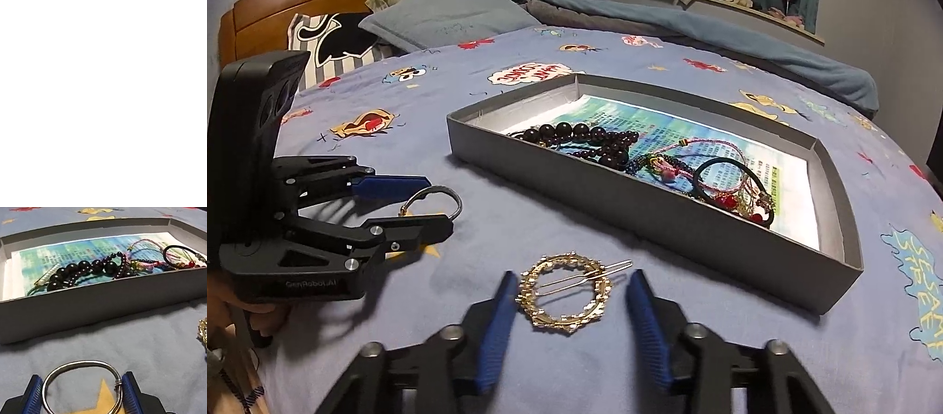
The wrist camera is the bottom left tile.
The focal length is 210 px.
In camera coordinates, the grey box at (117, 311) has a depth of 0.161 m.
Looking through the camera, the surface at (169, 288) is about 0.167 m away.
Looking through the camera, the surface at (57, 339) is about 0.146 m away.
The surface at (166, 309) appears at a camera distance of 0.176 m.
Measured from the camera, the closer of the surface at (182, 289) and the surface at (37, 279) is the surface at (182, 289).
In this image, the depth of the surface at (202, 264) is roughly 0.264 m.
The surface at (41, 335) is at a depth of 0.147 m.
Going straight from the surface at (37, 279) to the grey box at (117, 311) covers 0.105 m.
